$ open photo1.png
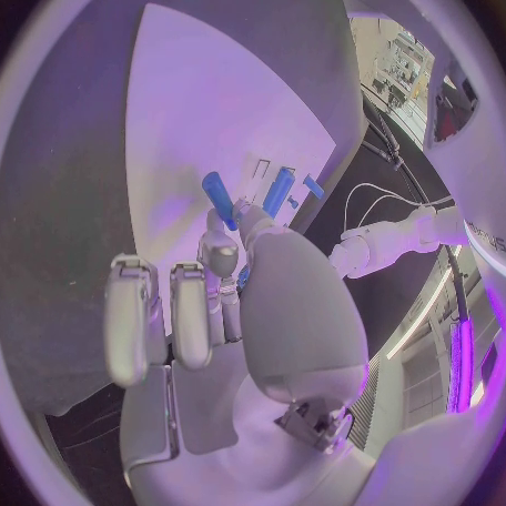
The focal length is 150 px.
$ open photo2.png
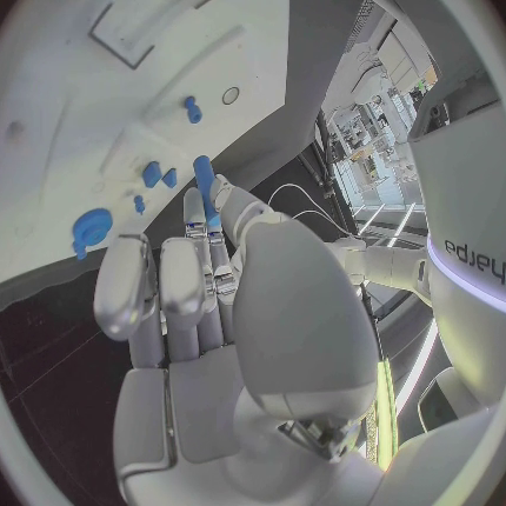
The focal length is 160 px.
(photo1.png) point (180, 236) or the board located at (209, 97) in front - the board located at (209, 97)
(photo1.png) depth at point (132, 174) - 0.07 m
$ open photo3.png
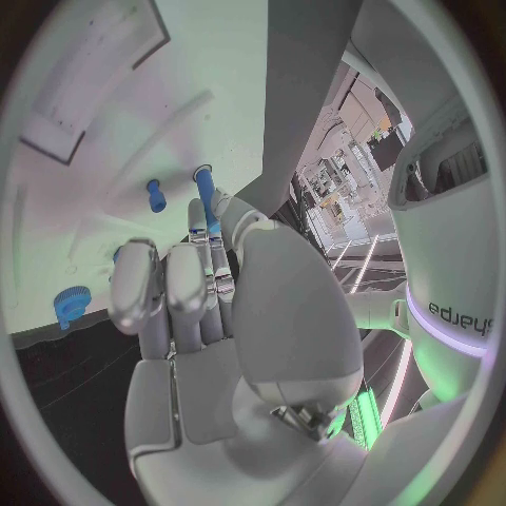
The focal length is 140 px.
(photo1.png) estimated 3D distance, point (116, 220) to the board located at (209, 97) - 0.10 m
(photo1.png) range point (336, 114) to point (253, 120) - 0.21 m
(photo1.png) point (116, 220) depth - 0.08 m
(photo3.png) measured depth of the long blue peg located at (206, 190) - 0.12 m
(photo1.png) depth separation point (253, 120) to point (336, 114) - 0.09 m
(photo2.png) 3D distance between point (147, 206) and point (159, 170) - 0.11 m
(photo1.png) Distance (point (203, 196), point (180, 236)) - 0.04 m
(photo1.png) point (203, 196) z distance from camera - 0.13 m
